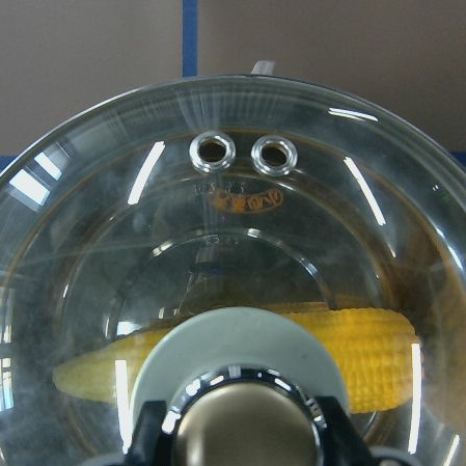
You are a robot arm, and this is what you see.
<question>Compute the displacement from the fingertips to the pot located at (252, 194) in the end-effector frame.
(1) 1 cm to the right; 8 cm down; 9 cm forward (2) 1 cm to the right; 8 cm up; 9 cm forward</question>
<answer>(2) 1 cm to the right; 8 cm up; 9 cm forward</answer>
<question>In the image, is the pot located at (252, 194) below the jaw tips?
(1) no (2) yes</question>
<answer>(1) no</answer>
